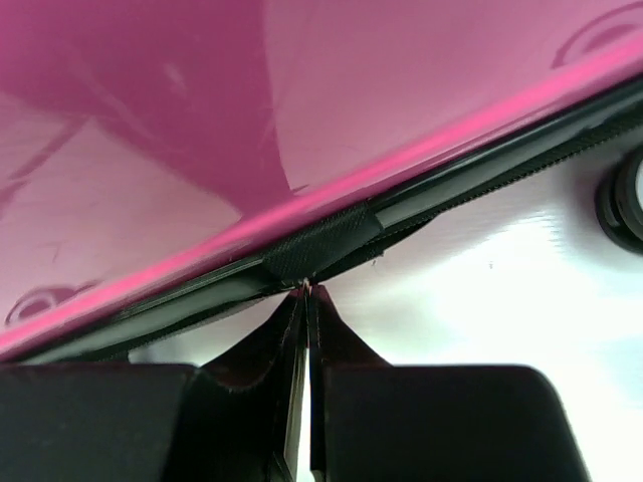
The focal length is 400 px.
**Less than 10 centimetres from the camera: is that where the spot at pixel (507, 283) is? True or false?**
false

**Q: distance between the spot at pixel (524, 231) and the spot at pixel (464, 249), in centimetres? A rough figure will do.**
approximately 3 centimetres

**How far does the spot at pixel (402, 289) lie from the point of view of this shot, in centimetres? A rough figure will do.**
approximately 22 centimetres

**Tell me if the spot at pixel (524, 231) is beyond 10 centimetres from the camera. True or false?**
true

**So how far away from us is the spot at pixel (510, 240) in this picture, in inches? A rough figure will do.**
approximately 8 inches

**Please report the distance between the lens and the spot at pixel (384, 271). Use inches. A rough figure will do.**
approximately 9 inches

